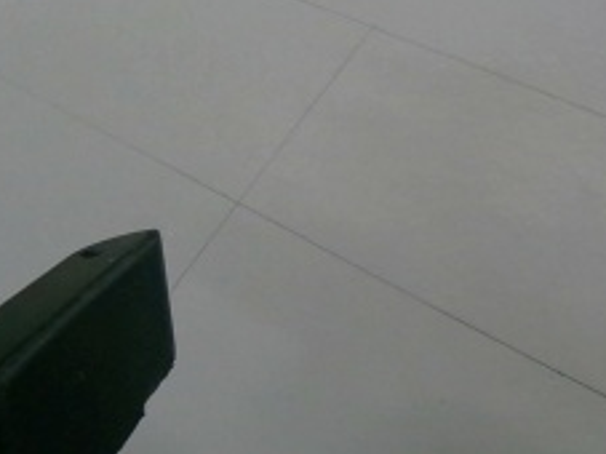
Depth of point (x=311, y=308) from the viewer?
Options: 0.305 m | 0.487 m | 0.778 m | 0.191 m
0.191 m
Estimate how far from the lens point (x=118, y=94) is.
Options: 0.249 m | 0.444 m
0.249 m
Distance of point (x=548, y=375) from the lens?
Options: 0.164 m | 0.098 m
0.164 m
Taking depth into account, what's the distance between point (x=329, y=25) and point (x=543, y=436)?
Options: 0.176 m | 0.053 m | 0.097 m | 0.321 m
0.176 m
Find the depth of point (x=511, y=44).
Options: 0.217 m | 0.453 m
0.217 m
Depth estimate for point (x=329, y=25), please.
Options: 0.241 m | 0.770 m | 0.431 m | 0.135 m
0.241 m
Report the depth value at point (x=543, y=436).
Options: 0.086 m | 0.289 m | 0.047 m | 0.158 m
0.158 m
